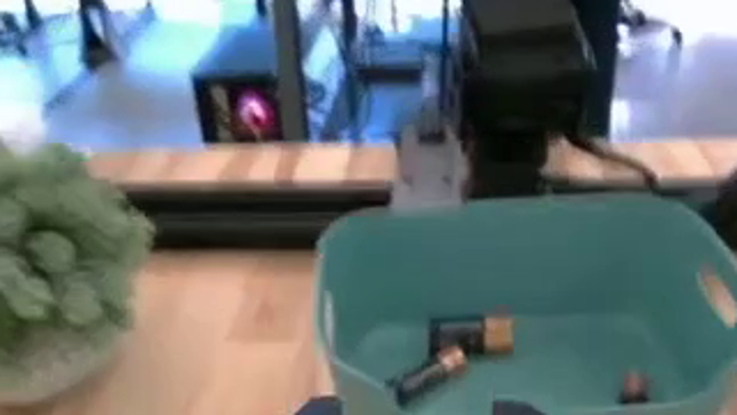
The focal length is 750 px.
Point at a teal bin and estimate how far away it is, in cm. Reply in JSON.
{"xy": [606, 268], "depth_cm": 43.9}
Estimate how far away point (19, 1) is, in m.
4.018
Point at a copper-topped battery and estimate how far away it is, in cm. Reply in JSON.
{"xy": [473, 333], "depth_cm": 43.6}
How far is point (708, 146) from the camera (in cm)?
64.2
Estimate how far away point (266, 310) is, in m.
0.492
